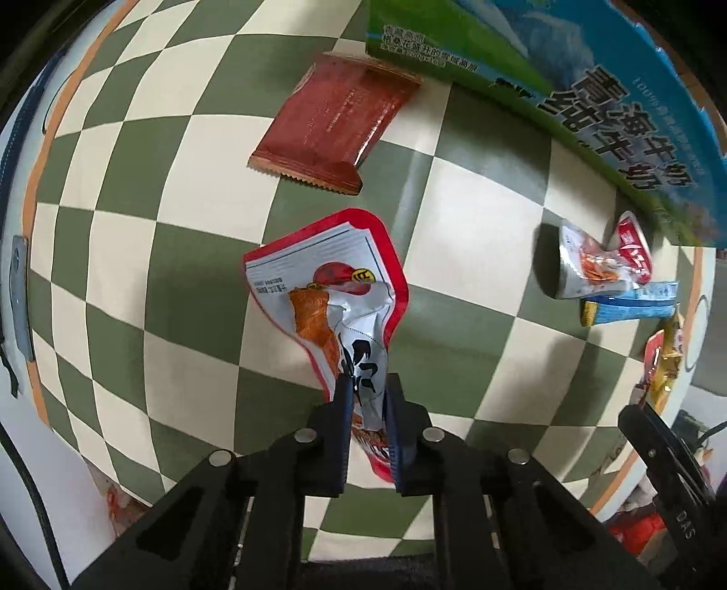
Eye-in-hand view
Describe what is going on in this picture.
A black two-fingered gripper reaches in from the bottom edge and is at a shiny food packet with a red border, lying on a checkered surface. A dark red wrapped packet lies beyond it, and a colorful carton with Chinese writing stands at the top right. A few more small packets and wrappers are near the right edge.
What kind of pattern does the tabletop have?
Green and cream checks
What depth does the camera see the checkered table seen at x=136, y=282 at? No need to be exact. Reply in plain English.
It's about 6 inches away.
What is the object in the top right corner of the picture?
A blue and green carton with Chinese writing
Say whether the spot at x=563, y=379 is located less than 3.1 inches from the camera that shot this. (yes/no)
no
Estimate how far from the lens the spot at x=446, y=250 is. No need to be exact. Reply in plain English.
6 inches from the camera.
